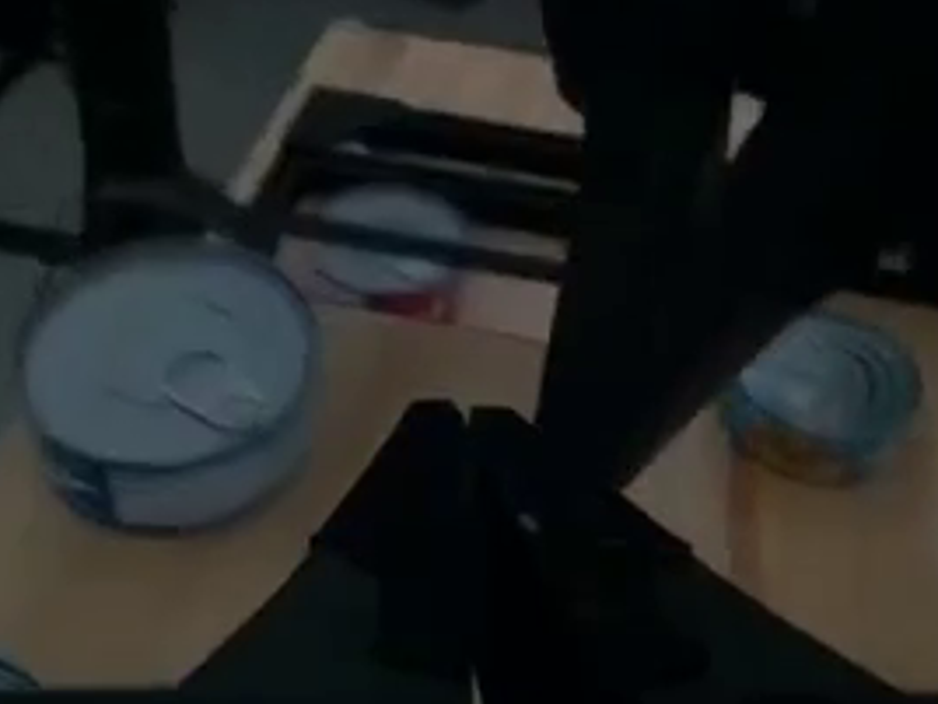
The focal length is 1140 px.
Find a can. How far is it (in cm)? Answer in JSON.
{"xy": [169, 366], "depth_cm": 31.2}
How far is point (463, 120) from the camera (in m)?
0.695
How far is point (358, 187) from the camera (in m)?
0.642
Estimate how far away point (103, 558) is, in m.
0.302
